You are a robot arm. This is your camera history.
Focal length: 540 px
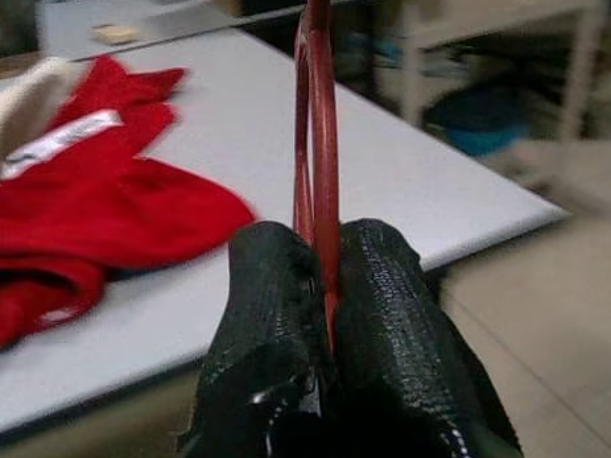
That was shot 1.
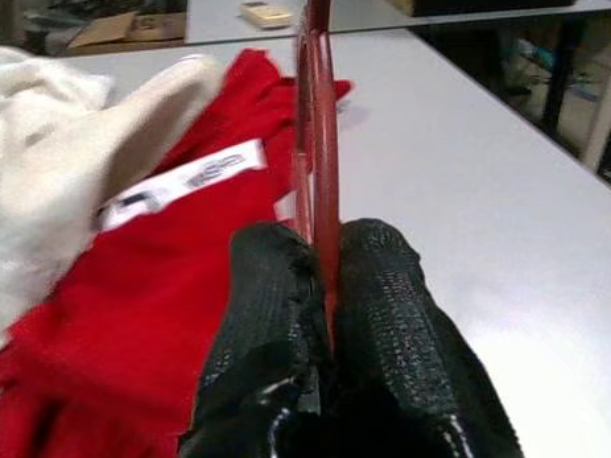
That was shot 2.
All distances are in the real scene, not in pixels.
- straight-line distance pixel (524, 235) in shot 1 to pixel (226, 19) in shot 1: 0.786 m
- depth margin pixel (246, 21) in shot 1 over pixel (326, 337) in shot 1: 0.882 m
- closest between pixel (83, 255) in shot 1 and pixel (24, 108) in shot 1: Pixel (83, 255) in shot 1
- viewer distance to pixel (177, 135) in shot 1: 0.571 m
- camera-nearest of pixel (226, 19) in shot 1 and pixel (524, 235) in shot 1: Pixel (524, 235) in shot 1
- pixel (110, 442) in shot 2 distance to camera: 0.225 m
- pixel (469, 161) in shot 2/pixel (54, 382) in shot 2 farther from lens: Pixel (469, 161) in shot 2
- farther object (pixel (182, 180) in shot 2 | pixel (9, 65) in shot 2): Pixel (9, 65) in shot 2
